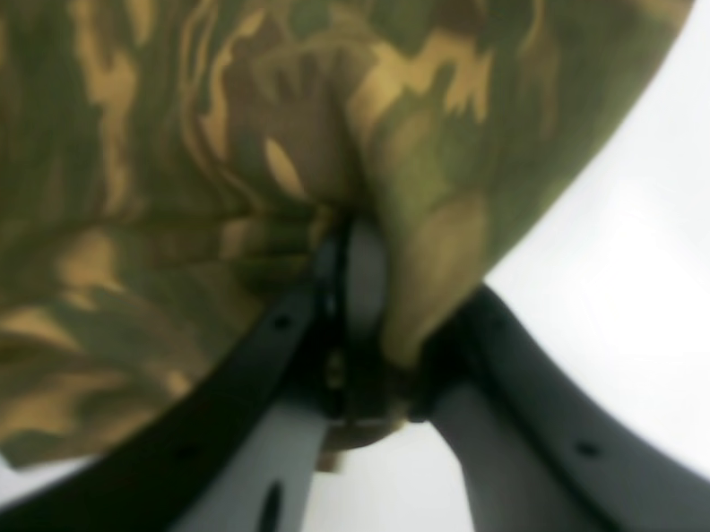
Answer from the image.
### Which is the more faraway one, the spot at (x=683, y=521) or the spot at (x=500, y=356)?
The spot at (x=500, y=356) is more distant.

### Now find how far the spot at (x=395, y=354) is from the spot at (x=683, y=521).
I'd say 0.055 meters.

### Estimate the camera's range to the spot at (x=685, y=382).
It's roughly 0.166 meters from the lens.

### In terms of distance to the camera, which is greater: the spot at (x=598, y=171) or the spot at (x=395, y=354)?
That's the spot at (x=598, y=171).

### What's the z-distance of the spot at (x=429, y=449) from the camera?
The depth is 0.187 meters.

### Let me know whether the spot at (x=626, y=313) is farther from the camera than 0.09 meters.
Yes

